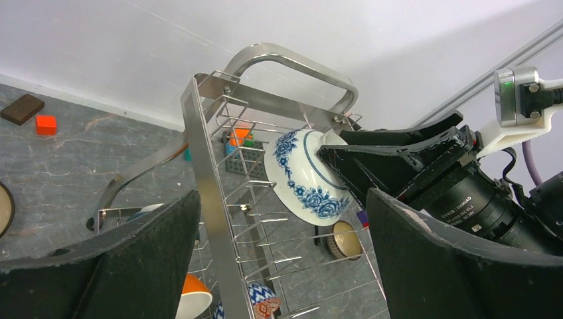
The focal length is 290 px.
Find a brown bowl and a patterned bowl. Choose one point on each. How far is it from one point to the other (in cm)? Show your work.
Brown bowl: at (344, 246), depth ≈ 75.8 cm
Patterned bowl: at (311, 192), depth ≈ 28.0 cm
Difference in the image plane ≈ 23.6 cm
Depth difference = 75.8 - 28.0 = 47.8 cm
Distance = √(difference in the image plane² + depth difference²) = √(23.6² + 47.8²) = 53.3 cm
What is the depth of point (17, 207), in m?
0.428
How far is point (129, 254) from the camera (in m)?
0.081
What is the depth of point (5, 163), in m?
0.450
